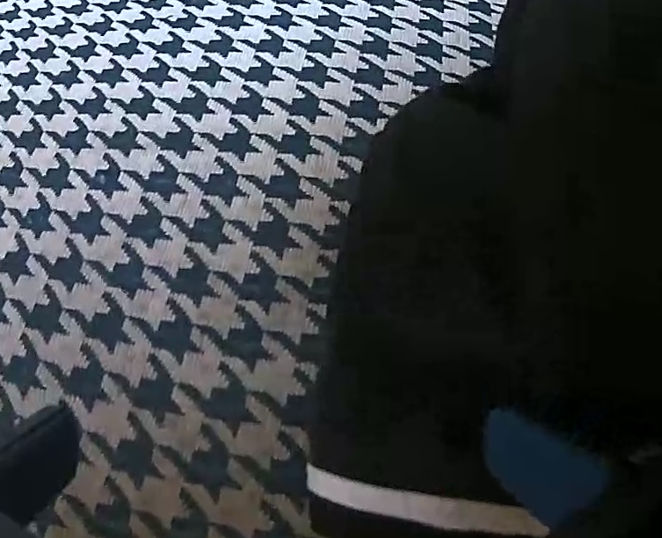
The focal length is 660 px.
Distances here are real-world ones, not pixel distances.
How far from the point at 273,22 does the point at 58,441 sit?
0.787ft

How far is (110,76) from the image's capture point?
287mm

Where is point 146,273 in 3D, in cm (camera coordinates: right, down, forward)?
(-6.4, 0.2, 22.3)

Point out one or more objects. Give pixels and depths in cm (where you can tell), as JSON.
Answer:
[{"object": "black garment", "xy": [629, 182]}, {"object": "white-striped hem", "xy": [418, 507], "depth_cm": 15.2}]

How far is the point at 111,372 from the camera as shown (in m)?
0.200

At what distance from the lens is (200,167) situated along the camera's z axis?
249 mm

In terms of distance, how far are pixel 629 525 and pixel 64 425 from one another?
111mm

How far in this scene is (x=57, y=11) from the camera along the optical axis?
332mm

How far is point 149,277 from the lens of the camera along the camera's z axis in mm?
221

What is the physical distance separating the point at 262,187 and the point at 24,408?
0.117 metres

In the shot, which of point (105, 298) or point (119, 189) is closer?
point (105, 298)

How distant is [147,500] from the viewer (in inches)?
6.86

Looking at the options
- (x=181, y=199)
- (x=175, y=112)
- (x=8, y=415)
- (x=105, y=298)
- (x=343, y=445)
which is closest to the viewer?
(x=343, y=445)

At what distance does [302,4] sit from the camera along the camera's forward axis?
0.312 meters

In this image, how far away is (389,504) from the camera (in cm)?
15.2

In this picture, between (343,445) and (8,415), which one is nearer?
(343,445)

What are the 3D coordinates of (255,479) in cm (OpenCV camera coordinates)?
(-2.1, 5.9, 17.8)

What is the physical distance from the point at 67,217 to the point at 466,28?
201 mm
